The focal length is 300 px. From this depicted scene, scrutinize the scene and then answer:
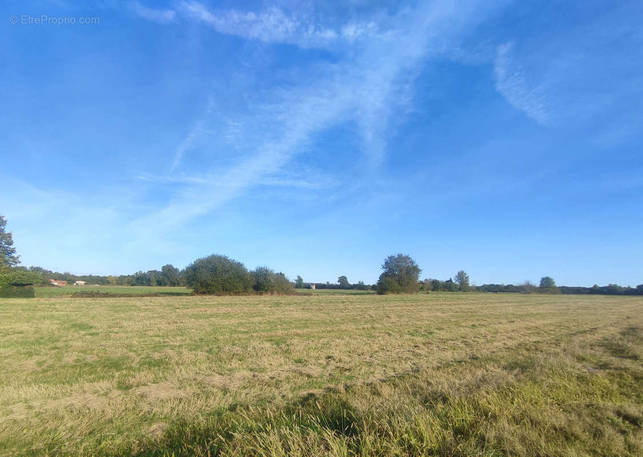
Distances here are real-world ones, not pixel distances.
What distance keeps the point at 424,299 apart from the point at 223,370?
4984 cm

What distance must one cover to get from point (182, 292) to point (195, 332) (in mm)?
53492

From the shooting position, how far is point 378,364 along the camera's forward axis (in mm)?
9352

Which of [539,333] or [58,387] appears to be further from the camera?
[539,333]

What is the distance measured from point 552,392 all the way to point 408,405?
247 centimetres

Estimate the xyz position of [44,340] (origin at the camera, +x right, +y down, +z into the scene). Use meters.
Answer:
(-11.02, 4.46, 11.97)

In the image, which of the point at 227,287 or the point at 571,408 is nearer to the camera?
the point at 571,408

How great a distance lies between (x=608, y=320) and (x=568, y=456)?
2746 centimetres

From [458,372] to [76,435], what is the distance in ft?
26.7

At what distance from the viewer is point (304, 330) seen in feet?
51.5

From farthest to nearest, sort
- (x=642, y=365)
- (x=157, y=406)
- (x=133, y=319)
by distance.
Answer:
(x=133, y=319), (x=642, y=365), (x=157, y=406)

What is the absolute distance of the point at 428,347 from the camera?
480 inches

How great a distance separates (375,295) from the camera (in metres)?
70.7

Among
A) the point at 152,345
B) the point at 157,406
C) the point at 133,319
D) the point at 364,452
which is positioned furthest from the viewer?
the point at 133,319

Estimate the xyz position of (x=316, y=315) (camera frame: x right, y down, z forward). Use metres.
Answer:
(-0.34, 6.56, 22.67)

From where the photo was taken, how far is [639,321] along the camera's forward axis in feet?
72.8

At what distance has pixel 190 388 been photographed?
22.9 ft

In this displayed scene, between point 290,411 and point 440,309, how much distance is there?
94.0 ft

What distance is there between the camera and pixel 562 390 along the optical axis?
4.96 meters

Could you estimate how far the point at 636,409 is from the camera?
4324mm

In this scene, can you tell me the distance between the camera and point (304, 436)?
3.65 metres

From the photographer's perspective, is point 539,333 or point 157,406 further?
point 539,333

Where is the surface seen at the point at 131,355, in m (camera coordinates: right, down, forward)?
(-6.43, 4.30, 10.17)
